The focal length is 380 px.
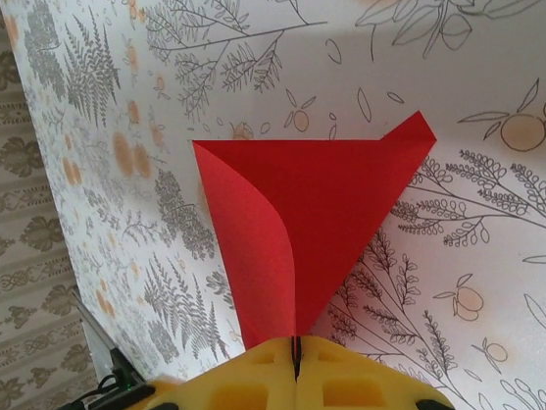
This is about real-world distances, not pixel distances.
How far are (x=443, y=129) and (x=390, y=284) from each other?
6.8 cm

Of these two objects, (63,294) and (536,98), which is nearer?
(536,98)

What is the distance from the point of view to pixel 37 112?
561 millimetres

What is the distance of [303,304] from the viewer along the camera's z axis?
9.7 centimetres

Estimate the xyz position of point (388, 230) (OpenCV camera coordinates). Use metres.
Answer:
(0.046, 0.010, 0.151)

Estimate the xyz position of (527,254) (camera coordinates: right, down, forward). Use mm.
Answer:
(79, 15, 113)

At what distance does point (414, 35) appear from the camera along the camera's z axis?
0.402ft

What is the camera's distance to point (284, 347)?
8.3 cm

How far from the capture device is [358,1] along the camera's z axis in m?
0.134

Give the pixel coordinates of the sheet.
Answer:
[319,200]

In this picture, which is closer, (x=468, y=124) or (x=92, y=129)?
(x=468, y=124)

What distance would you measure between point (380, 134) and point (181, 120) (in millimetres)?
151

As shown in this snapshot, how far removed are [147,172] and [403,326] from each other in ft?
0.778

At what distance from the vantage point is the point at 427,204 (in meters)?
0.135

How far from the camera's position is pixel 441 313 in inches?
5.60

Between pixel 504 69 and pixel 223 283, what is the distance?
0.709 ft

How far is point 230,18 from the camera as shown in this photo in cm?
18.9

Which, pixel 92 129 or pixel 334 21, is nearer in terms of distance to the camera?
pixel 334 21
